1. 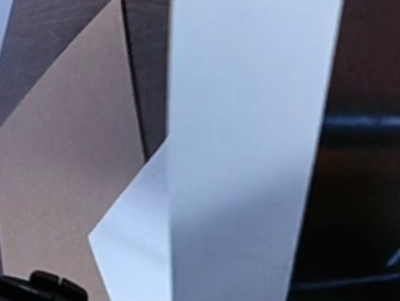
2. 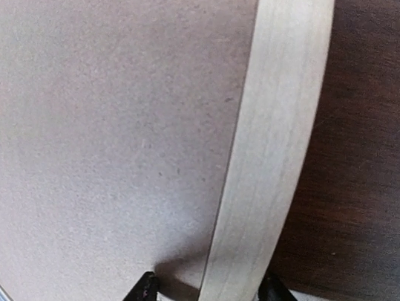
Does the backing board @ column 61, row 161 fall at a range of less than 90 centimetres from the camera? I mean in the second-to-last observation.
Yes.
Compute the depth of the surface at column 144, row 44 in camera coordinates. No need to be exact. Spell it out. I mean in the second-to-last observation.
Thirty-six centimetres.
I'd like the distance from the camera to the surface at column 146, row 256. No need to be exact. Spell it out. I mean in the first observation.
Thirty-three centimetres.
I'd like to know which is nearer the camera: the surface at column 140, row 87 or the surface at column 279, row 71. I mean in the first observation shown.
The surface at column 279, row 71.
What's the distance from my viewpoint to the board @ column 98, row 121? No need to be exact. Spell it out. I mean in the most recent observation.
Nine centimetres.
